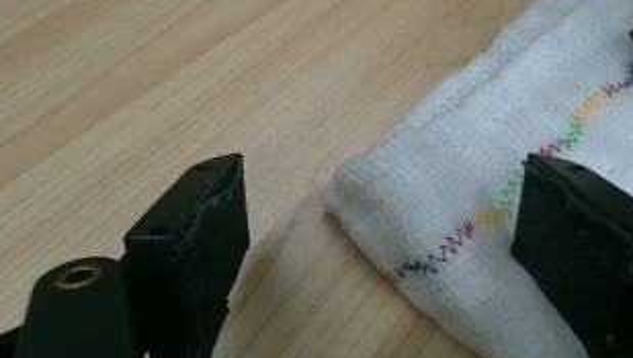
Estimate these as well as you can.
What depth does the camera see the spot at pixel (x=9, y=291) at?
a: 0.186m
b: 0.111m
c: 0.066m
b
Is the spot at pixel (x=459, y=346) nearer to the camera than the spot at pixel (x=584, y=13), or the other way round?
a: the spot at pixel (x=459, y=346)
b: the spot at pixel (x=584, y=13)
a
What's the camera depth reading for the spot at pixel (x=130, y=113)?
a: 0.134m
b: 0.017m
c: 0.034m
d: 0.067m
a
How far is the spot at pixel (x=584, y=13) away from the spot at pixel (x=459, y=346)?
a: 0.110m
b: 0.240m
a
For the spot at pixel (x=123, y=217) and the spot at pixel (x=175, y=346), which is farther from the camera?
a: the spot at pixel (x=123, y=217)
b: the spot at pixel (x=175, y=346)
a
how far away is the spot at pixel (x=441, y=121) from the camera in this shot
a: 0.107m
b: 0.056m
a
